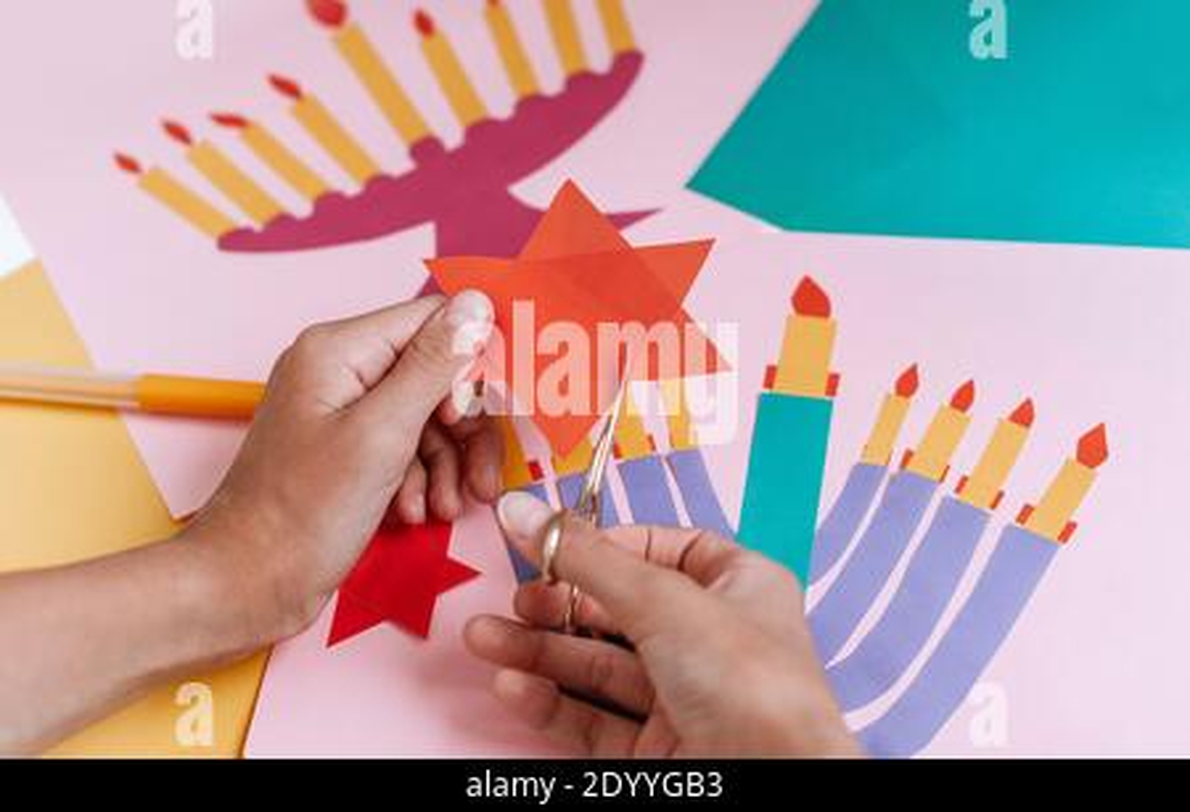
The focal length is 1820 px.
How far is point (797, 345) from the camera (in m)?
0.609
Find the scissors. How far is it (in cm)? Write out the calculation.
Pixel: (585, 506)
Endpoints: (564, 630), (625, 376)
Size in pixels = sqrt((625 - 564)^2 + (630 - 376)^2) = 261 px
True size: about 8.1 cm
Distance from the camera = focal length * true size / size in pixels = 1820 * 8.1 / 261 = 56.5 cm
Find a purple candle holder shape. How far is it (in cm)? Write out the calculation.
Pixel: (464, 181)
Endpoints: (226, 249), (643, 64)
Size in pixels = sqrt((643 - 226)^2 + (249 - 64)^2) = 456 px
True size: about 16.4 cm
Distance from the camera = focal length * true size / size in pixels = 1820 * 16.4 / 456 = 65.5 cm
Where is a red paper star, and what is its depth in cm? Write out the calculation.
Pixel: (588, 302)
Endpoints: (429, 268), (723, 361)
Size in pixels = sqrt((723 - 429)^2 + (361 - 268)^2) = 308 px
True size: about 10.2 cm
Distance from the camera = focal length * true size / size in pixels = 1820 * 10.2 / 308 = 60.3 cm
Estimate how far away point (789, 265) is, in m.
0.621
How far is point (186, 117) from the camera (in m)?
0.677
